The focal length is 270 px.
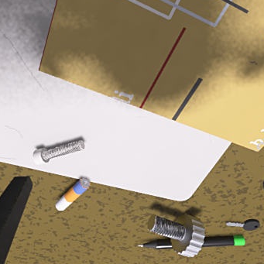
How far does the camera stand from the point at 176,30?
15.0 cm

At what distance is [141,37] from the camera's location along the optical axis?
154mm

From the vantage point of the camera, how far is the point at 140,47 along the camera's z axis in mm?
158

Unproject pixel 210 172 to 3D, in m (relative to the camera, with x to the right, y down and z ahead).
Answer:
(0.073, 0.037, 0.247)

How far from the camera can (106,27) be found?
0.496ft

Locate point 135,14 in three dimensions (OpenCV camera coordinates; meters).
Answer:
(0.002, -0.066, 0.146)

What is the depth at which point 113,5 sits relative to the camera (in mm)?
143

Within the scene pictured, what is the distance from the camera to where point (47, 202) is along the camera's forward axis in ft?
0.927

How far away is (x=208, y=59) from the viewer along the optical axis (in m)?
0.161

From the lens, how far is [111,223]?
0.305 m

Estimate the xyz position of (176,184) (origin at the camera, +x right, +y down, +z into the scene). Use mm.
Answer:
(42, 49, 256)

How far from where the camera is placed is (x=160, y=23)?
5.83 inches
